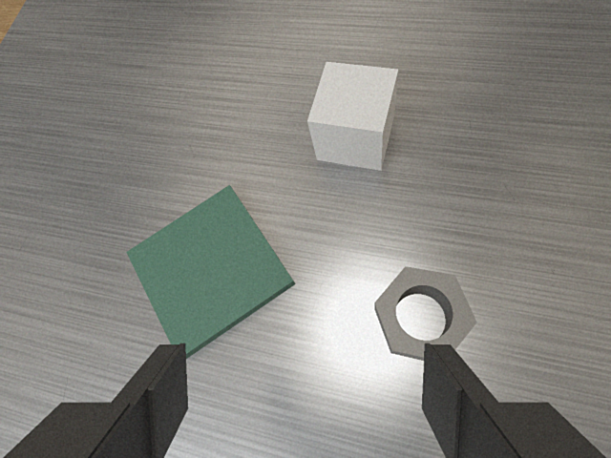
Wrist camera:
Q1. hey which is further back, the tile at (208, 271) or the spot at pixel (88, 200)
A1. spot at pixel (88, 200)

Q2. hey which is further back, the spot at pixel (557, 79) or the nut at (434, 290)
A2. spot at pixel (557, 79)

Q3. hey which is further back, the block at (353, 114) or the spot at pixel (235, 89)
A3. spot at pixel (235, 89)

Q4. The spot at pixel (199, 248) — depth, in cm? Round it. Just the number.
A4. 22

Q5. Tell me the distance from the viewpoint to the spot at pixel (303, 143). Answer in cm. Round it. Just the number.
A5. 24

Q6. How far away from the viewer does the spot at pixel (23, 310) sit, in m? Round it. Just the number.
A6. 0.23

